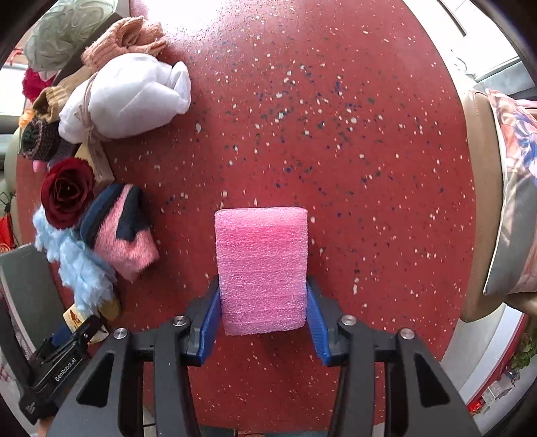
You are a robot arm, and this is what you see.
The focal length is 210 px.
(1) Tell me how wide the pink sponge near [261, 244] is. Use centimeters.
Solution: roughly 4.4 cm
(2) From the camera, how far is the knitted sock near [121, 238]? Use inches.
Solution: The knitted sock near [121, 238] sits about 4.1 in away.
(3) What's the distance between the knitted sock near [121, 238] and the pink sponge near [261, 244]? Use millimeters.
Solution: Best guess: 85 mm.
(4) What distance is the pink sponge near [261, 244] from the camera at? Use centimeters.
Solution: Approximately 9.9 cm.
